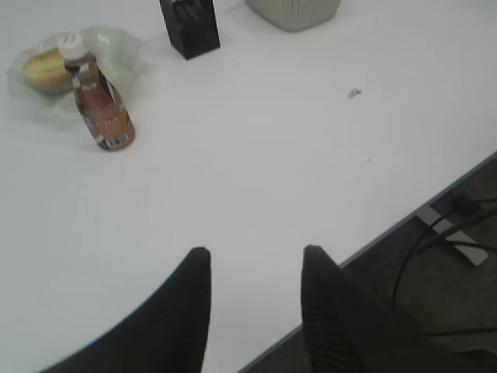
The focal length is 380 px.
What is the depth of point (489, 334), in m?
1.041
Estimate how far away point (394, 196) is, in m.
0.461
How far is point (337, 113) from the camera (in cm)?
56.5
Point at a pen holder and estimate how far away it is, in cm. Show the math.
Location: (190, 19)
Edge pixels: (168, 31), (215, 18)
Apparent size = √((215 − 168)² + (31 − 18)²) = 49 px
Physical size ≈ 9.0 cm
Distance = focal length × physical size ÷ apparent size = 380 × 9.0 ÷ 49 = 69.8 cm
